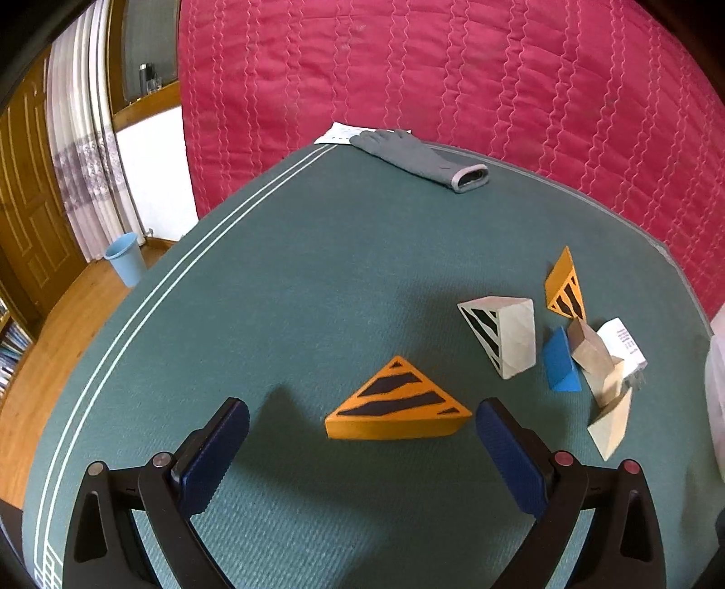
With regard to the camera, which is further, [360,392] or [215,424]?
[360,392]

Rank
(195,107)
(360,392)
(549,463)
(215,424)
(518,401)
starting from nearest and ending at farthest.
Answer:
(549,463) < (215,424) < (360,392) < (518,401) < (195,107)

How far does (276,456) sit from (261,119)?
616mm

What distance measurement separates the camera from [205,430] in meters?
0.079

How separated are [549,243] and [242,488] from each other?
1.060 feet

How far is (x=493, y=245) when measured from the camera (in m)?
0.222

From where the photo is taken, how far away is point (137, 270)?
1.149 meters

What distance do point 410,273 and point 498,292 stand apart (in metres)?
0.066

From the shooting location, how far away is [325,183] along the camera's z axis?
0.279m

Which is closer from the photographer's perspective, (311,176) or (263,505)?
(263,505)

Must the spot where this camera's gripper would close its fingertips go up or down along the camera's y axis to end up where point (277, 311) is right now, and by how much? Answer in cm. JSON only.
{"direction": "up", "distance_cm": 3.9}

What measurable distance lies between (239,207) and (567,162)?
54.6 centimetres

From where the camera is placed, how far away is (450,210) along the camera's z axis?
25.3cm

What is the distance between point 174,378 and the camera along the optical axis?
0.427ft

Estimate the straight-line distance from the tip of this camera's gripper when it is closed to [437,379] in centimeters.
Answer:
4.0

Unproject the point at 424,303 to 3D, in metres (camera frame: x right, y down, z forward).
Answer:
(0.038, -0.010, 0.174)

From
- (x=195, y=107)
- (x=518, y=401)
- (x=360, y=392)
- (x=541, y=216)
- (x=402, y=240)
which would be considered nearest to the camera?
(x=360, y=392)

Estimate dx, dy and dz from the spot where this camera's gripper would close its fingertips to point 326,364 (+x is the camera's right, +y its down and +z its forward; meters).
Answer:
(-0.020, -0.011, 0.013)

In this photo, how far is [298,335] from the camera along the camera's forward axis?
0.506ft

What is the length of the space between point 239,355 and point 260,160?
556 mm

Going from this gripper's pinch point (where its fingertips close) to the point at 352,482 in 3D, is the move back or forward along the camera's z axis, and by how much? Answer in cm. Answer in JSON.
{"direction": "back", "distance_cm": 2.4}

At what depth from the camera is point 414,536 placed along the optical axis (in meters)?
0.091

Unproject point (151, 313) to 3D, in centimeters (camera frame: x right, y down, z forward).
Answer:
(-15.2, -0.3, 15.8)

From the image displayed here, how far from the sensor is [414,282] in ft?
0.608

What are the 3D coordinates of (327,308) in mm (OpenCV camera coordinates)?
(-22, -6, 168)

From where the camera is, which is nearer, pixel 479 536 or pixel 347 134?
pixel 479 536

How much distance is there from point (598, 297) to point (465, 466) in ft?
0.684
